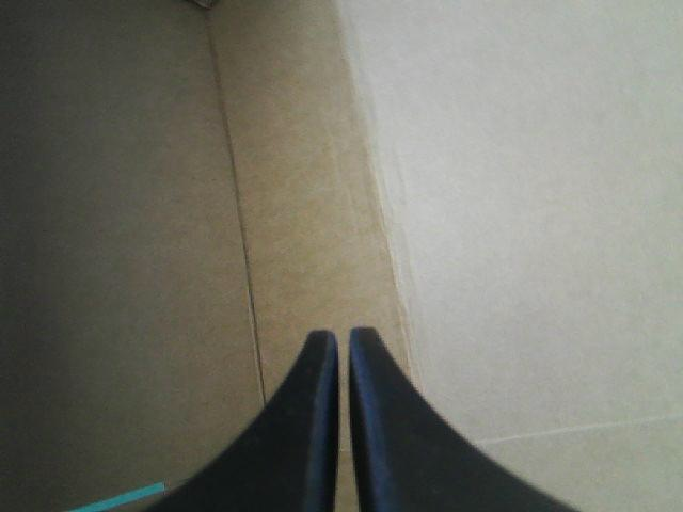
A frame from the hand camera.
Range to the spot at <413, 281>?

about 306 mm

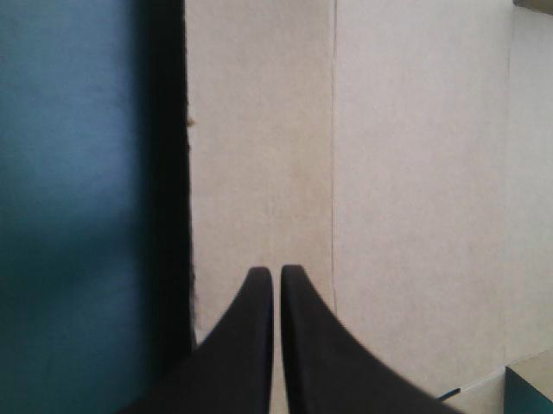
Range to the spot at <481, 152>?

about 322 mm

